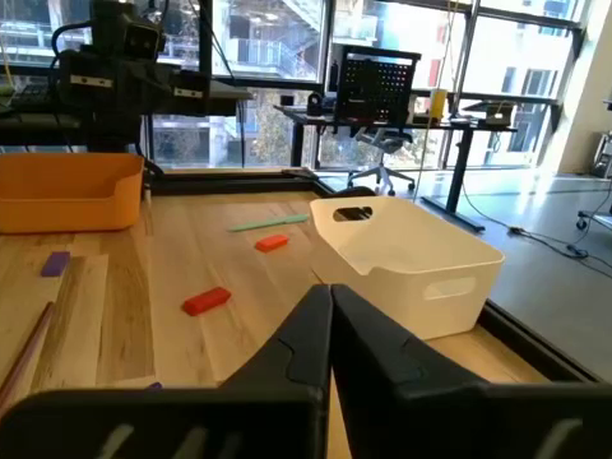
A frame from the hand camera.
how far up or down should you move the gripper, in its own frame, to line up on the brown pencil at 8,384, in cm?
15.6 centimetres down.

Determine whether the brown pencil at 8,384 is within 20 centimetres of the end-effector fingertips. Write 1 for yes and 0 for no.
0

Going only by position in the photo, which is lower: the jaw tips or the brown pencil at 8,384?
The brown pencil at 8,384.

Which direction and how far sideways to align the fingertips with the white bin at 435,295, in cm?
11.5 centimetres right.

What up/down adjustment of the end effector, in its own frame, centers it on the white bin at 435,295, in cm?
12.7 centimetres down.

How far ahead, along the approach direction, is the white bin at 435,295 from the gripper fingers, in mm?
227 millimetres.

